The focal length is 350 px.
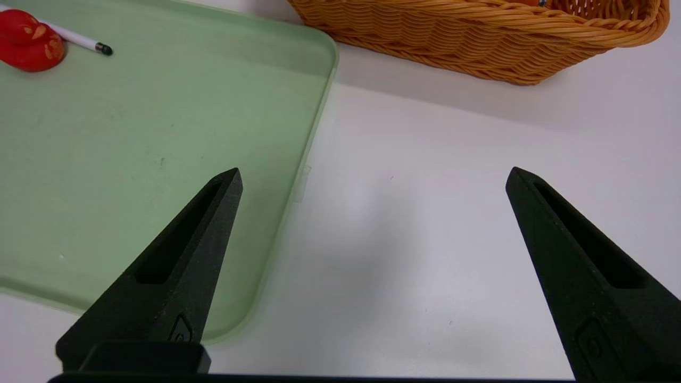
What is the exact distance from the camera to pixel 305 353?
0.217 metres

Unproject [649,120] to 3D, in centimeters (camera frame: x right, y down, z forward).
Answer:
(26.5, -6.4, 29.6)

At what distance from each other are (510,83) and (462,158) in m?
0.094

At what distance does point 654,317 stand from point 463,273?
0.181 metres

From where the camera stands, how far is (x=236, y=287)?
0.231m

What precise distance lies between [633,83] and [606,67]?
0.086ft

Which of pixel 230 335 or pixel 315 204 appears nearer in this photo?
pixel 230 335

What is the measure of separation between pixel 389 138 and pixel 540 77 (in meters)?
0.140

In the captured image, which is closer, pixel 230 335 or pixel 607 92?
pixel 230 335

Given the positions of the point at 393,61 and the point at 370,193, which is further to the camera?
the point at 393,61

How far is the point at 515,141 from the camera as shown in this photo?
0.283m

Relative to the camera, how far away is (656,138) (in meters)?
0.289

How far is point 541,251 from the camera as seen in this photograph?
9.3cm

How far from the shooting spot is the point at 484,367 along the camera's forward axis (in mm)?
216

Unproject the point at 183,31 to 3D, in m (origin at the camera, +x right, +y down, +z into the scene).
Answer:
(-0.147, -0.150, 0.317)

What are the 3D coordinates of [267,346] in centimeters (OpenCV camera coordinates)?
(-4.8, 9.6, 21.8)

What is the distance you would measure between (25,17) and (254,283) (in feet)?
0.947

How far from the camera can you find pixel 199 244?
0.082 metres

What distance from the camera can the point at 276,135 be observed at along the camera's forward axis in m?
0.277

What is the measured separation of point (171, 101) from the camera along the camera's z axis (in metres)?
0.287

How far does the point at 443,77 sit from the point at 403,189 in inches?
4.63

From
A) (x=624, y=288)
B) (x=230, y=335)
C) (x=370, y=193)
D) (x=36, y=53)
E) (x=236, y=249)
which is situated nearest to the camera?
(x=624, y=288)

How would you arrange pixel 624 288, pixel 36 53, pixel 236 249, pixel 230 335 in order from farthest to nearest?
pixel 36 53 > pixel 236 249 > pixel 230 335 > pixel 624 288
